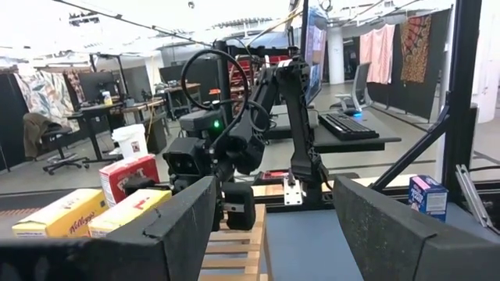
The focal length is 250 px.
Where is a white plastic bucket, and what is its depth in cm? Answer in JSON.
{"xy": [131, 142], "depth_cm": 373.1}
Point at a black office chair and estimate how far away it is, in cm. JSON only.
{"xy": [58, 131], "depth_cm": 413.0}
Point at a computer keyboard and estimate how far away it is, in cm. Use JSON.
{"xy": [352, 127], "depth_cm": 112.4}
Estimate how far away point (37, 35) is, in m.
4.505
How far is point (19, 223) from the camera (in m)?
0.242
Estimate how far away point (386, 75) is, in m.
5.020
